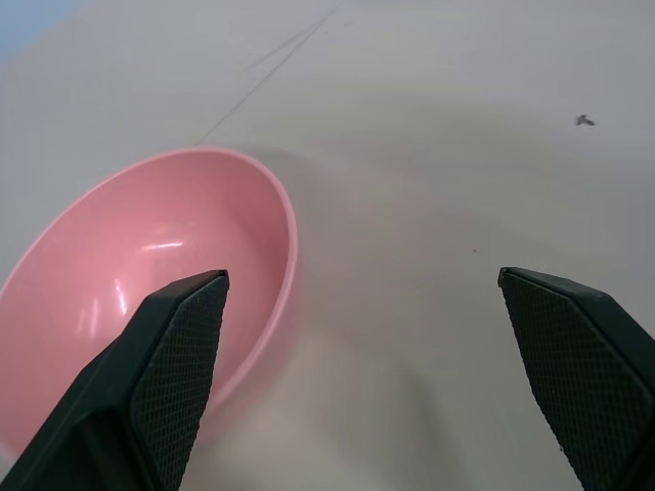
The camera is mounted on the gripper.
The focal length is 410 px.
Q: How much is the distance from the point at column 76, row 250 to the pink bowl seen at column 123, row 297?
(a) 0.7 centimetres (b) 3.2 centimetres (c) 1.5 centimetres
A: b
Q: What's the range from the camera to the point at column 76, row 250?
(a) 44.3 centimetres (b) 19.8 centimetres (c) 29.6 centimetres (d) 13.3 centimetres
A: b
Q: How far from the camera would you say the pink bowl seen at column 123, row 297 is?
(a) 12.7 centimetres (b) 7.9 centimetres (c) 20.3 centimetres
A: c
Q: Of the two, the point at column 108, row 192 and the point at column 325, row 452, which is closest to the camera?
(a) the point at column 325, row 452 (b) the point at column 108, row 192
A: a
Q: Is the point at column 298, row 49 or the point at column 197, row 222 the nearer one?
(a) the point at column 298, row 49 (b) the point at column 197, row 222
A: b
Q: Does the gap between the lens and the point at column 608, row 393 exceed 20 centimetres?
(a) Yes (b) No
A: b
